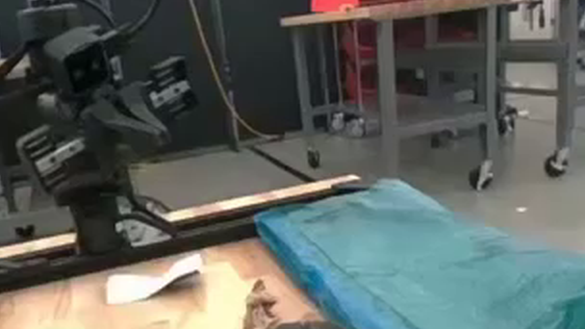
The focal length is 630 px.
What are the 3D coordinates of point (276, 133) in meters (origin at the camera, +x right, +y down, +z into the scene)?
(-0.138, -0.228, 4.888)

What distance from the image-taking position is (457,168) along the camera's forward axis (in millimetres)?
3805

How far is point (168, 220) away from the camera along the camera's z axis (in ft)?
2.690

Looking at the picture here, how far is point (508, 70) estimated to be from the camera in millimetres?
3955

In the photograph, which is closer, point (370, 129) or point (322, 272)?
point (322, 272)

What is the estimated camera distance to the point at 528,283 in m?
0.480

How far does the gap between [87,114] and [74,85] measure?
0.035m

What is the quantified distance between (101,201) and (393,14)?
104.54 inches

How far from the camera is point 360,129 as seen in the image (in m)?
4.437

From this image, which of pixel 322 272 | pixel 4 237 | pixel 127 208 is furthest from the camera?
pixel 4 237

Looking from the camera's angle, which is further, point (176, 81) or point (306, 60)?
point (306, 60)

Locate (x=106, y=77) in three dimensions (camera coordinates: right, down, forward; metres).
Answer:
(-0.176, -0.081, 0.587)

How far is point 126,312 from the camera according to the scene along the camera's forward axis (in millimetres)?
600

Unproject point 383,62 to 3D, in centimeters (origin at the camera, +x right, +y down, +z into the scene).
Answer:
(44.7, -50.0, 324.8)

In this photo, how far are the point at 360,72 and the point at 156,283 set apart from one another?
11.872ft

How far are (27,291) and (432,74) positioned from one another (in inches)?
138.60

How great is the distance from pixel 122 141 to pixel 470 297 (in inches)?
12.95

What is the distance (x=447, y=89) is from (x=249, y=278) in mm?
3481

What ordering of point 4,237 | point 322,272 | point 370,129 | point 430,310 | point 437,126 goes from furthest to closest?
point 370,129
point 437,126
point 4,237
point 322,272
point 430,310

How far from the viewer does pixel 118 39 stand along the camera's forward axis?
59.3cm

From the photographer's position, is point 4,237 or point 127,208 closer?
point 127,208

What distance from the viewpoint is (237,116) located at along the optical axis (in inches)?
186.93

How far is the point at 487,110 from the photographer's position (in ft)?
11.515
